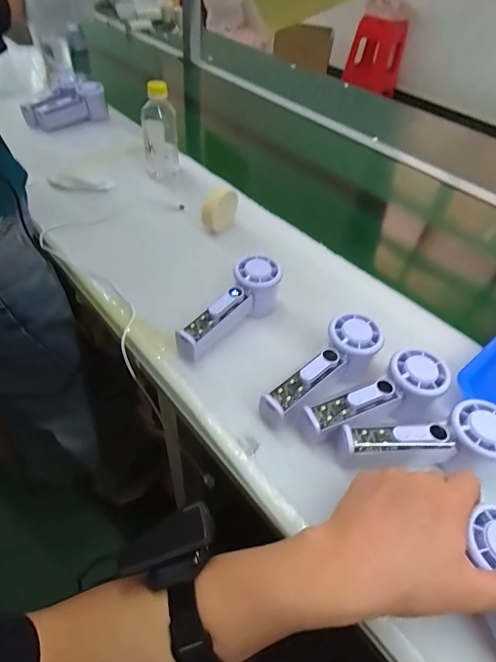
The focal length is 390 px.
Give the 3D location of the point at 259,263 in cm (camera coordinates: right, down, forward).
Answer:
(1.4, -8.1, 46.7)

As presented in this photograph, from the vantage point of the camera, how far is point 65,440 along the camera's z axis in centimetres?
73.8

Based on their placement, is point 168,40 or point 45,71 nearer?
point 45,71

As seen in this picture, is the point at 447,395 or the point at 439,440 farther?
the point at 447,395

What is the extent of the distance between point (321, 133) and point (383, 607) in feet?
5.086

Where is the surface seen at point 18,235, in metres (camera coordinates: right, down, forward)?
(-0.295, -0.122, 0.500)

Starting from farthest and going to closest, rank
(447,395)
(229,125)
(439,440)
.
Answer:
(229,125)
(447,395)
(439,440)

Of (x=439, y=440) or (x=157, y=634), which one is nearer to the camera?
(x=157, y=634)

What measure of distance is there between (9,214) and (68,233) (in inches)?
4.92

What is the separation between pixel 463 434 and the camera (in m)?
0.345

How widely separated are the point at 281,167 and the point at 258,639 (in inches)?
60.90

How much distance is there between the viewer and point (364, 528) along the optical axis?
0.897 feet

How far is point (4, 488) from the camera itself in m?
0.977

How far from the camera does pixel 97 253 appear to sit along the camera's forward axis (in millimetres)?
669

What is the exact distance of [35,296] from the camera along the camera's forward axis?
50.9cm

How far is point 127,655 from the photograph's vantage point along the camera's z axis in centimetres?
25.9

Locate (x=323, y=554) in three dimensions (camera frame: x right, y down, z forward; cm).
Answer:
(5.2, 15.4, 26.8)

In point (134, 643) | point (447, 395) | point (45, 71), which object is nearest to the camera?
point (134, 643)

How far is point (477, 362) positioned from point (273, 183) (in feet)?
4.468

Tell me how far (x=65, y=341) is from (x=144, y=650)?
1.343 feet

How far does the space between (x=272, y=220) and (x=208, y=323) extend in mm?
296

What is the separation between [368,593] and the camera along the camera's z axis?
0.248m

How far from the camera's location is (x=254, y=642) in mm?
259
